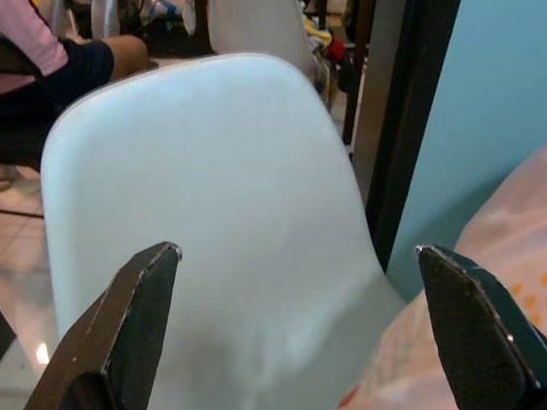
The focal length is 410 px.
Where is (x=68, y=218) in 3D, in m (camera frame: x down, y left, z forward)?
(0.009, 0.136, 0.269)

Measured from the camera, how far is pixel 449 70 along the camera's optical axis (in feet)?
1.316

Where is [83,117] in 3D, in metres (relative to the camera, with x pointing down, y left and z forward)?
(-0.059, 0.127, 0.273)

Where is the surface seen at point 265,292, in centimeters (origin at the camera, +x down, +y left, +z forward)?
(9.2, 0.8, 43.2)

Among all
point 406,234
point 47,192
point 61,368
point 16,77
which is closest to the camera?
point 61,368

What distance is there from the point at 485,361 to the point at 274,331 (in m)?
0.399

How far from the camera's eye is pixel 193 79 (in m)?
0.331

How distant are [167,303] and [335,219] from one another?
1.231 feet

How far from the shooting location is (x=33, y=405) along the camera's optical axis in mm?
62

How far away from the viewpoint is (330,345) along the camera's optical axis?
500 millimetres

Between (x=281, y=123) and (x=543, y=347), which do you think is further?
(x=281, y=123)

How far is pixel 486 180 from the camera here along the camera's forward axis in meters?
0.468

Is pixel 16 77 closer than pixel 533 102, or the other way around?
pixel 533 102

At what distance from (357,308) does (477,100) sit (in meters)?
0.280

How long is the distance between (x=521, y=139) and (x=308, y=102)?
9.18 inches

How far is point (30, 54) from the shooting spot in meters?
0.964

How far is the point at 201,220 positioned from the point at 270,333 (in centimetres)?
17.4

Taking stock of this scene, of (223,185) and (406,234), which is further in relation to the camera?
(406,234)

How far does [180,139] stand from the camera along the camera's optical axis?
0.329m

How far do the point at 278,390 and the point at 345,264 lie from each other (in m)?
0.166

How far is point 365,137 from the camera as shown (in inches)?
22.17

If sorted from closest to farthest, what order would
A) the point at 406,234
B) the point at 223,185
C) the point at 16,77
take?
the point at 223,185, the point at 406,234, the point at 16,77

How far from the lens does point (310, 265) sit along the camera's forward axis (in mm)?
464
